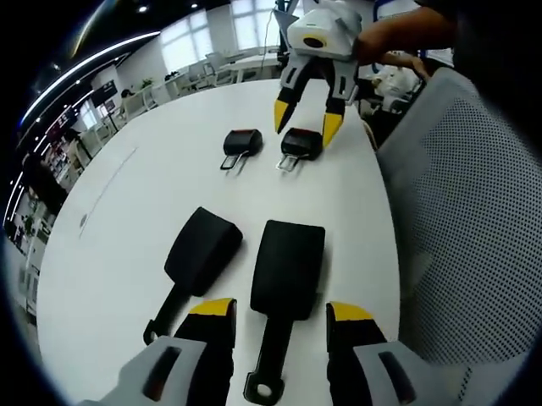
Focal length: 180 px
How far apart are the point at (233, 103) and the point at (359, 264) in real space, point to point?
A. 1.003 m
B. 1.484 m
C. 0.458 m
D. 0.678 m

C

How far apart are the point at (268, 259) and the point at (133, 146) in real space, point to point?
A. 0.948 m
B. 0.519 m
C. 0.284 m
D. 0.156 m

B

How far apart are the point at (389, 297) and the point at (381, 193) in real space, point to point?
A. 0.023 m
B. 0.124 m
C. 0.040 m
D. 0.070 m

B

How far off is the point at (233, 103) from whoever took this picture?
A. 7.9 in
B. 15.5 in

B

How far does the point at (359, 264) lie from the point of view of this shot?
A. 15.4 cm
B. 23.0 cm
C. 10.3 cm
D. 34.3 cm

A

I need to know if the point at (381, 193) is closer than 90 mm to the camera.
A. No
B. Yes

A

